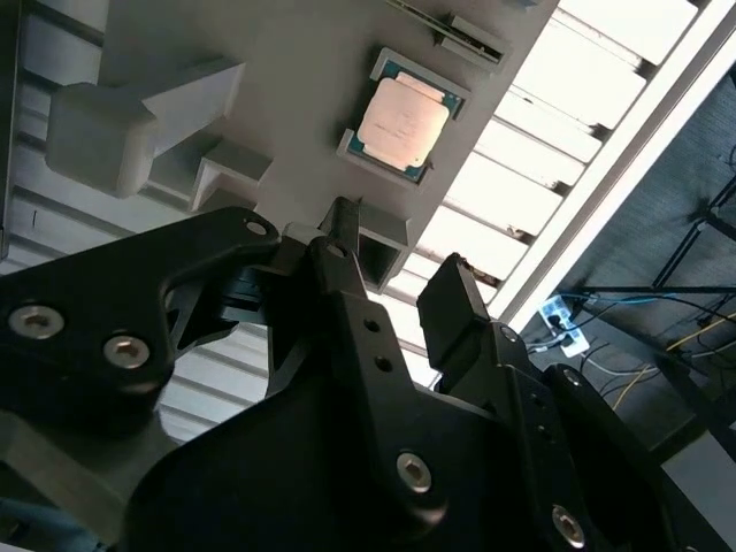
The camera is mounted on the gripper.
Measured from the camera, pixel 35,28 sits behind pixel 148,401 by 19.3 centimeters.
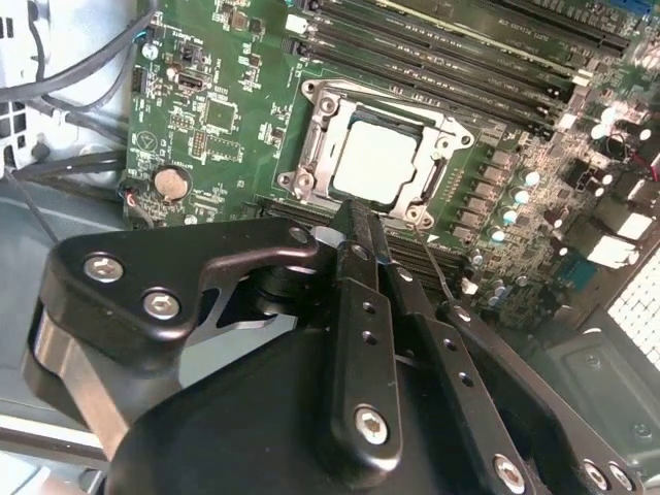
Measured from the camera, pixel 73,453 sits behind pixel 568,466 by 7.6 centimeters.
